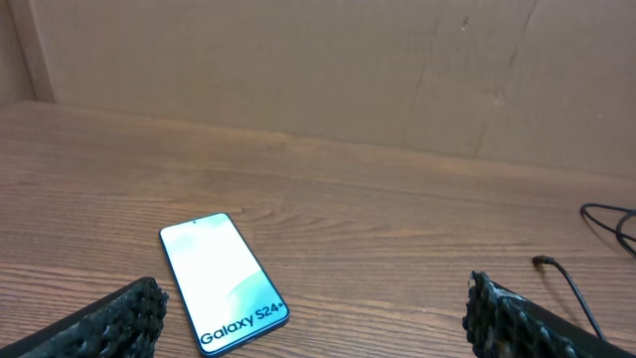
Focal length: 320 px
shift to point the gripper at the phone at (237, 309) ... Left by 6.7 centimeters and down by 14.2 centimeters
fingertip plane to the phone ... 12.1 centimeters
